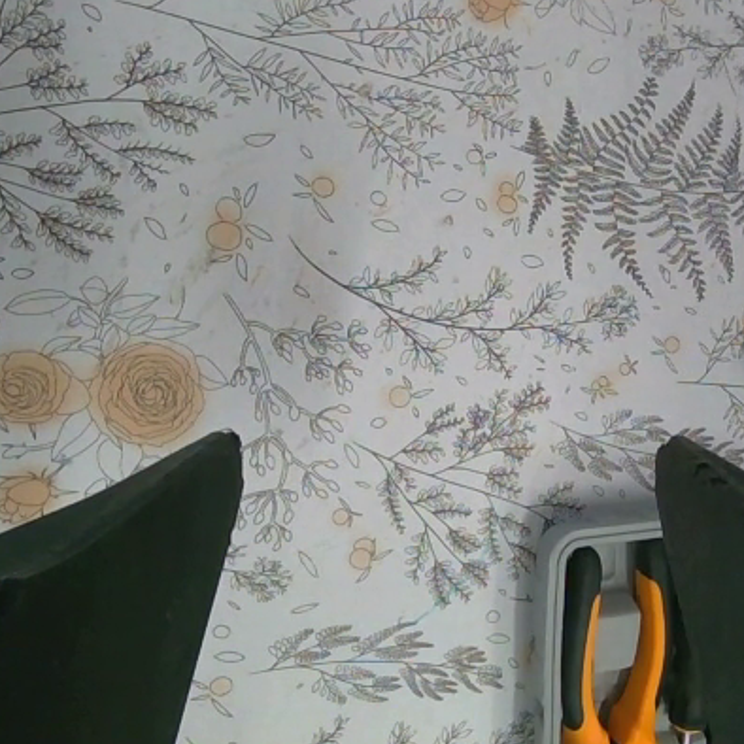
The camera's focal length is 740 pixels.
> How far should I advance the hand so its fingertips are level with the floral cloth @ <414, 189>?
0.163 metres
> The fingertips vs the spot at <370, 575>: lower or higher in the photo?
Higher
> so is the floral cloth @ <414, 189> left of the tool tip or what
Yep
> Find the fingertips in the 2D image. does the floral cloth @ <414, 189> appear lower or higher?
Higher
